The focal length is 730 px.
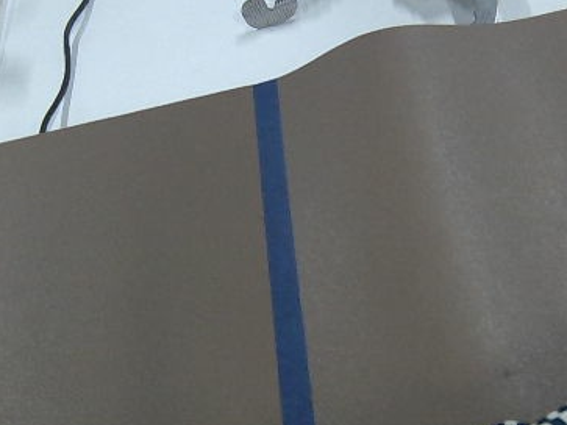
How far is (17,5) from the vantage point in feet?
1.780

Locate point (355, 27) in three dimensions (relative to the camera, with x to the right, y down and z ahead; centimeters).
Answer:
(4.4, -11.2, 44.5)

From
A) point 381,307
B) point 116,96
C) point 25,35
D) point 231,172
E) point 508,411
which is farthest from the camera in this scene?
point 25,35

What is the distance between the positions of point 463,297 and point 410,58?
0.100 meters

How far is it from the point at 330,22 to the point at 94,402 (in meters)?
0.295

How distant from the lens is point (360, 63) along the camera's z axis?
27.9cm

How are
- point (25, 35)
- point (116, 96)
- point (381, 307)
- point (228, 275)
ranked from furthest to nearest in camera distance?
point (25, 35) > point (116, 96) > point (228, 275) > point (381, 307)

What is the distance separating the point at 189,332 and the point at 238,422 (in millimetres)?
36

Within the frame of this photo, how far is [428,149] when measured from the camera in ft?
0.833

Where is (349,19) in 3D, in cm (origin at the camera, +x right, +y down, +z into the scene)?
(4.0, -11.8, 45.0)

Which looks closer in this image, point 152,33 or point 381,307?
point 381,307

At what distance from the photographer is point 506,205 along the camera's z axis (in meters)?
0.235

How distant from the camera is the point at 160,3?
0.503 m

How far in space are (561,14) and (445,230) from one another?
101 mm

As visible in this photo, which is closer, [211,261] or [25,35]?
[211,261]

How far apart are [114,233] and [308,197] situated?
7.4cm

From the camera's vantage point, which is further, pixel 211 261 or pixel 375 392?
pixel 211 261

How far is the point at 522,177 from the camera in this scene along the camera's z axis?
9.43 inches

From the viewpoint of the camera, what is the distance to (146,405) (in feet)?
0.756

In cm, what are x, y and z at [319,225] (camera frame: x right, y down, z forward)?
(1.2, 0.5, 25.0)

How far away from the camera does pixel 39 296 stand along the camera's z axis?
0.868ft

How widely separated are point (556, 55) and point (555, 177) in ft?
0.174

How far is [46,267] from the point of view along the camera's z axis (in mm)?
271
